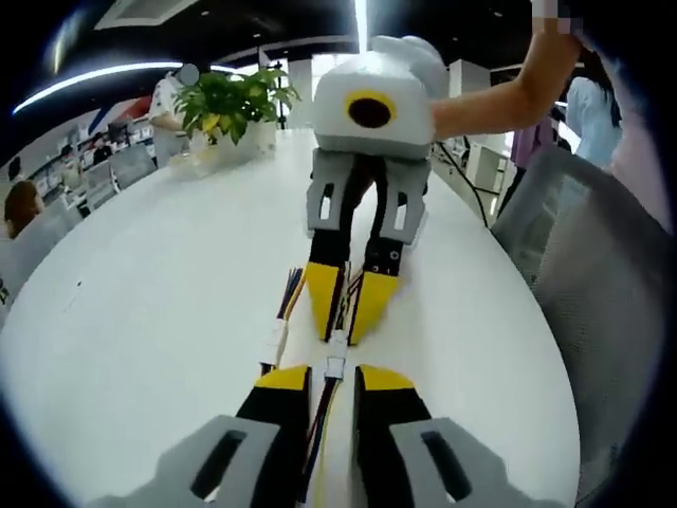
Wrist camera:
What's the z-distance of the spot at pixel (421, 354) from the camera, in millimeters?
Approximately 133 millimetres
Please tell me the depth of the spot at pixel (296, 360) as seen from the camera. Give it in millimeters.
Approximately 131 millimetres
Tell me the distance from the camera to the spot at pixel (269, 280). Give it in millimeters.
Approximately 188 millimetres
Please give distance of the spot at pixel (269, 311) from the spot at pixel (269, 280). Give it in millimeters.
Approximately 35 millimetres
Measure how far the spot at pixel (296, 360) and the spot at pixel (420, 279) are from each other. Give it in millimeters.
Approximately 126 millimetres
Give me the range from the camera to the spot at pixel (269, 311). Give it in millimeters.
Approximately 162 millimetres
